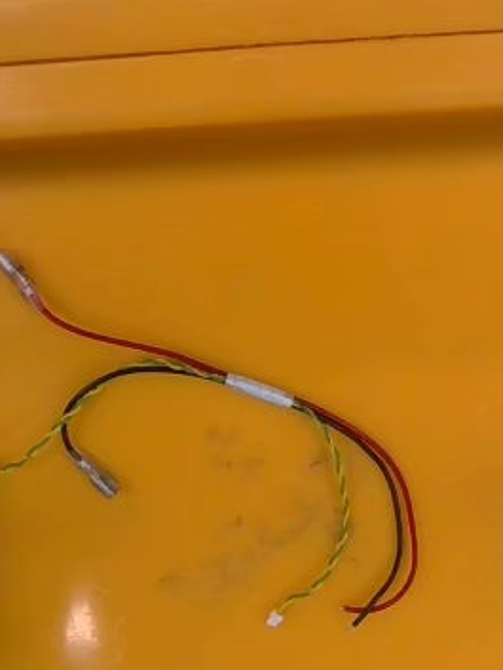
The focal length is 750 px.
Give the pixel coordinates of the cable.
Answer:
(260, 390)

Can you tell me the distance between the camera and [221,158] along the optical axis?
235 millimetres

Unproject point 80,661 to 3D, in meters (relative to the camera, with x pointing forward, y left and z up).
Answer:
(0.290, 0.067, -0.128)

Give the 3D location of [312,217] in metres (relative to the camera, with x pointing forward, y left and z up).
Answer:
(0.238, -0.019, 0.037)

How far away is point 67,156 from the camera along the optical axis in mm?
237

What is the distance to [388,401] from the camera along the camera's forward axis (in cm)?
25.4

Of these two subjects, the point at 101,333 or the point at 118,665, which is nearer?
the point at 101,333

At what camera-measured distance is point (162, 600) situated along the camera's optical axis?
0.280 meters

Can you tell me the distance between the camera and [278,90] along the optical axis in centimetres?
16.8

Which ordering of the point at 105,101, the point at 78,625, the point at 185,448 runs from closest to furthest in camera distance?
the point at 105,101
the point at 185,448
the point at 78,625

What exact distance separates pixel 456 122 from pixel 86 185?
11.6 centimetres

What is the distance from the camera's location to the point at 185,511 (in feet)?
0.883

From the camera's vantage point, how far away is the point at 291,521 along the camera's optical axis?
268mm

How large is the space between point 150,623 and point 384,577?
0.298ft

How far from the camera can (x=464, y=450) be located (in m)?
0.258

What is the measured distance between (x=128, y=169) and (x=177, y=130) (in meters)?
0.068

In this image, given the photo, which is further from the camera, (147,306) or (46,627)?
(46,627)
